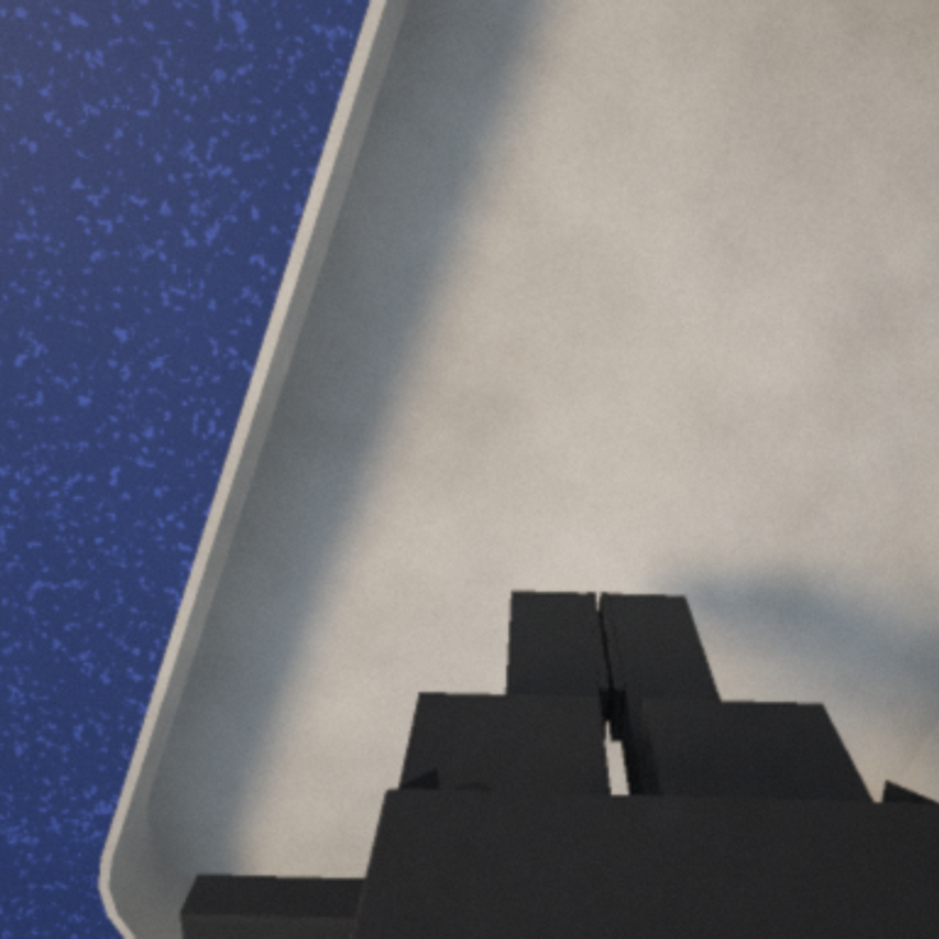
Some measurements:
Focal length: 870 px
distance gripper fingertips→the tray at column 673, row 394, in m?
0.047 m

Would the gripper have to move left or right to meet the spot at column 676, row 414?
Right

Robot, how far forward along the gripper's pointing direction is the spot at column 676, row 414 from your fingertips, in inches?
1.2 in

